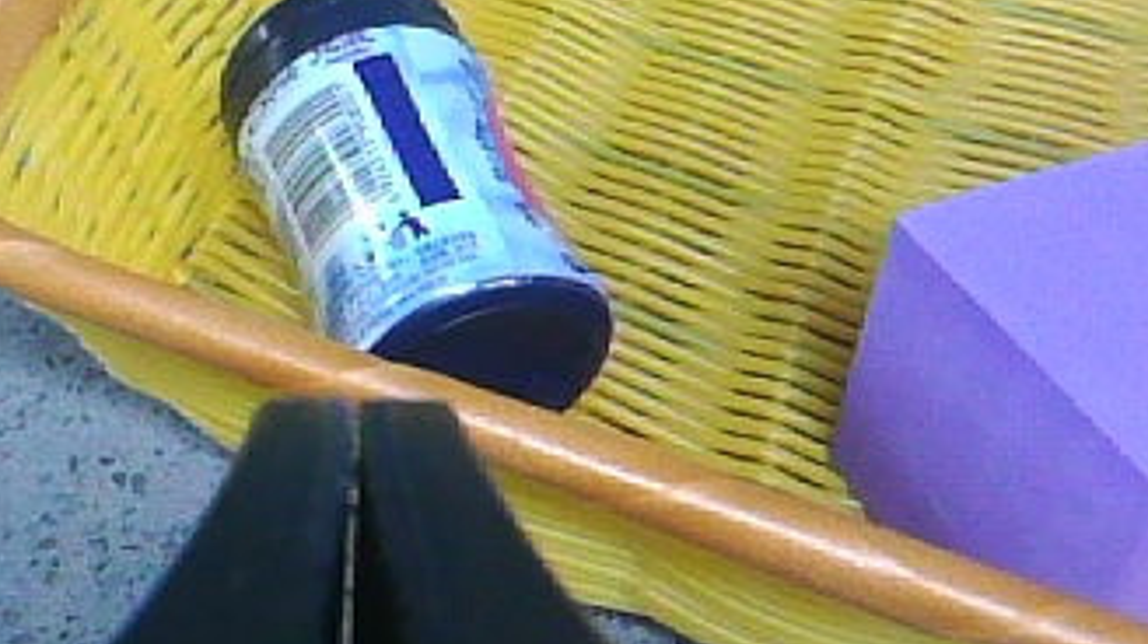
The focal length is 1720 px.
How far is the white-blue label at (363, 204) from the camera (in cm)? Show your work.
Real size ≈ 3.8 cm
Edges: (288, 240), (501, 140)
Apparent size = sqrt((501 - 288)^2 + (240 - 140)^2) = 235 px
Distance from the camera = focal length * real size / apparent size = 1720 * 3.8 / 235 = 27.8 cm
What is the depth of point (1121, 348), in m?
0.247
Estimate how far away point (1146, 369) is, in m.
0.244
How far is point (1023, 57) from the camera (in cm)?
39.6
